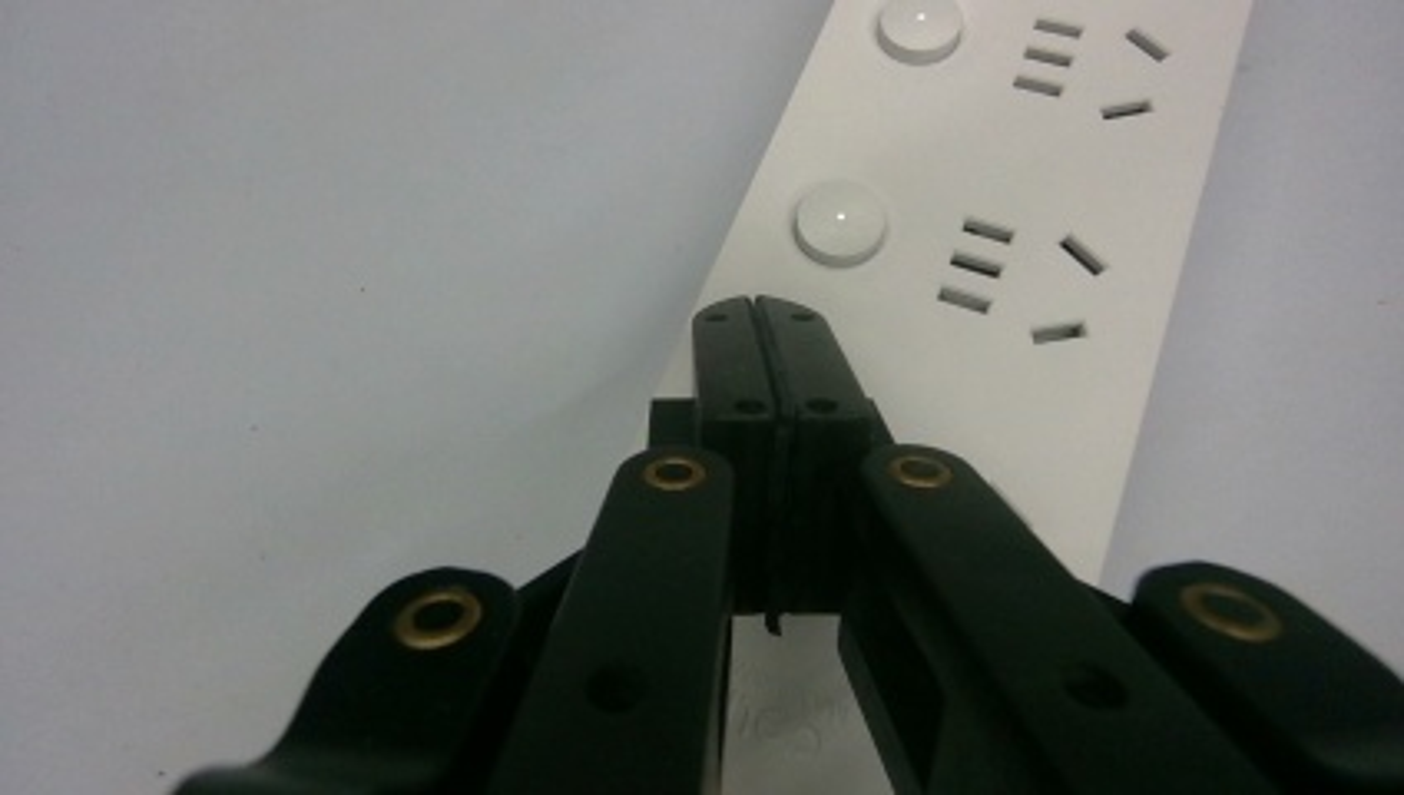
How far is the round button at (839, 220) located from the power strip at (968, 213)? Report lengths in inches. 0.9 in
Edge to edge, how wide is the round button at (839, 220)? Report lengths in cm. 1.5 cm
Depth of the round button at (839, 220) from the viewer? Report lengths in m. 0.121 m
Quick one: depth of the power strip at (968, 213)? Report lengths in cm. 12.0 cm
